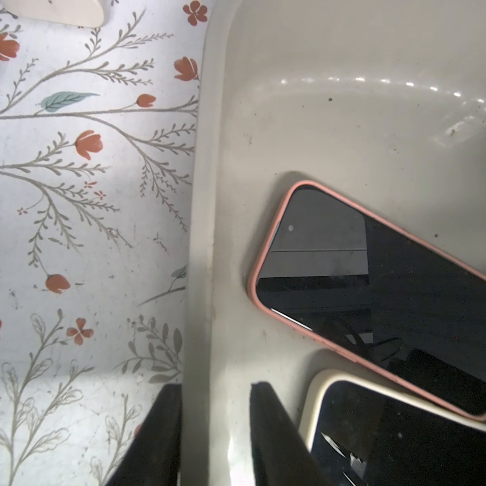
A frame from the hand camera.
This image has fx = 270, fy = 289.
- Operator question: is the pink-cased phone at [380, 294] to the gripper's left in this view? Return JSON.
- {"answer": false}
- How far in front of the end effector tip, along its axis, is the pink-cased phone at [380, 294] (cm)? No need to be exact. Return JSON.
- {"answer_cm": 5}
